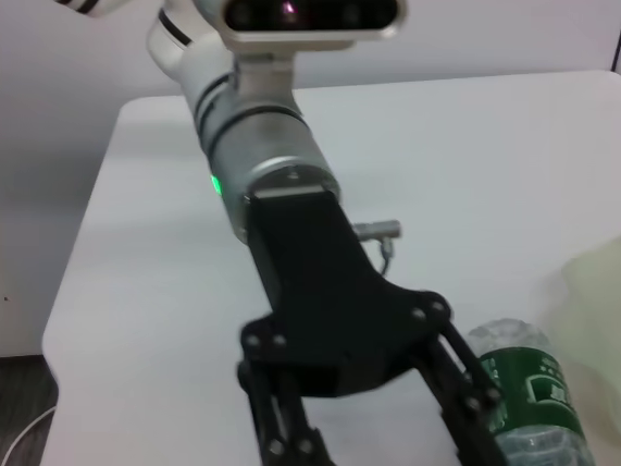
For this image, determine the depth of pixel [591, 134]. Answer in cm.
68.3 cm from the camera.
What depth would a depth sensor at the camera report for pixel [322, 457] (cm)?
22.6 cm, roughly.
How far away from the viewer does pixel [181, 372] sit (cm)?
Depth: 44.9 cm.
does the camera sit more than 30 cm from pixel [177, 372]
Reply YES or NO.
YES.
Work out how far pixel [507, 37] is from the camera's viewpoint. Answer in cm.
78.8 cm, roughly.
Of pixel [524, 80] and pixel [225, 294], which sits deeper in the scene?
Pixel [524, 80] is farther.
